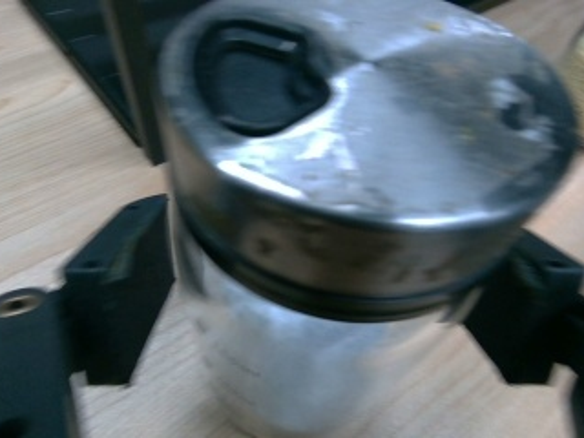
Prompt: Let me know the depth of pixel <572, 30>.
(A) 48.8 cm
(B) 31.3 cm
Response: B

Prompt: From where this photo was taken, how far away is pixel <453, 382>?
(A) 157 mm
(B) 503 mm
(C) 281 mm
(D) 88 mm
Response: A

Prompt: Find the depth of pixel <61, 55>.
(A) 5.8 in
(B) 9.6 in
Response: B

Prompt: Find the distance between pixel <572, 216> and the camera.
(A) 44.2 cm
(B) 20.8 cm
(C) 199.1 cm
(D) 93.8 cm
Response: B

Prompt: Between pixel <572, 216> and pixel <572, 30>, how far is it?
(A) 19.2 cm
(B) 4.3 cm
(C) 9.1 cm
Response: A

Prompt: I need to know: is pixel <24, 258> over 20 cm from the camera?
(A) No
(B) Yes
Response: A

